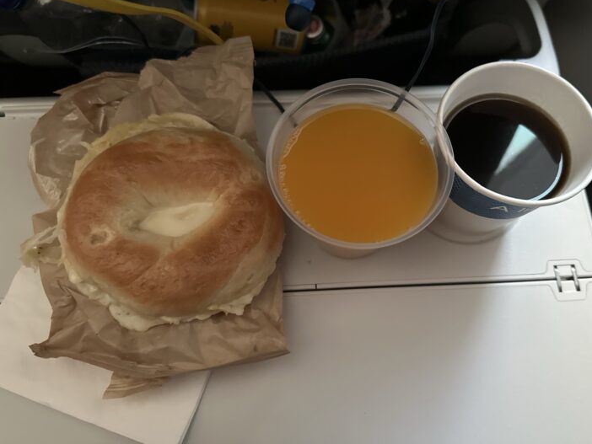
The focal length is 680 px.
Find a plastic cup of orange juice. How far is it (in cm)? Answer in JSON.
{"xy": [359, 165], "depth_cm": 32.7}
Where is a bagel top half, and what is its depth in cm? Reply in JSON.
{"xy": [169, 222], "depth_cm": 32.0}
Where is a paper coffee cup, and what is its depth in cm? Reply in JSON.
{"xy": [557, 105], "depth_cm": 33.3}
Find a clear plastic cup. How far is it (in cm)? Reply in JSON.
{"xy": [374, 99], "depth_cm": 36.1}
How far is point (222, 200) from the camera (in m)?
0.317
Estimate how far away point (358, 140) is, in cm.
33.5
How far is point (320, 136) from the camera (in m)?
0.335
